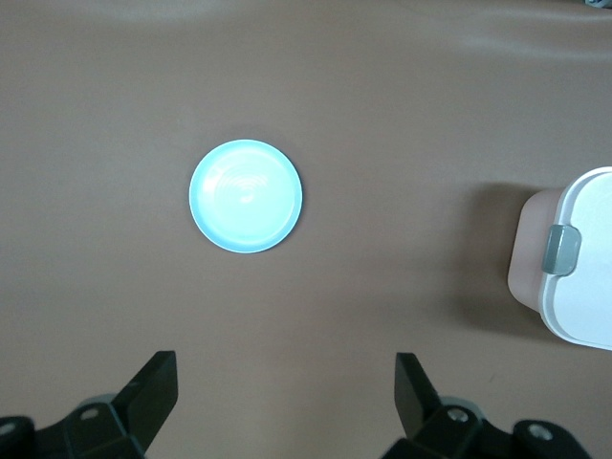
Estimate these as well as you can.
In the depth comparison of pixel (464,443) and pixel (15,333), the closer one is pixel (464,443).
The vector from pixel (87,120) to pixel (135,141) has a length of 86 millimetres.
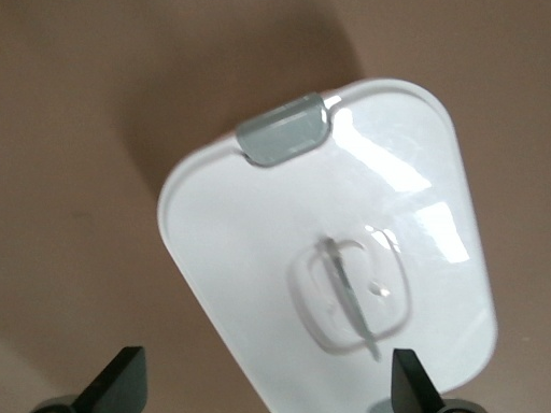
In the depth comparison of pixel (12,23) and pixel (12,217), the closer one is pixel (12,23).
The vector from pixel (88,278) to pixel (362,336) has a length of 326 millimetres.
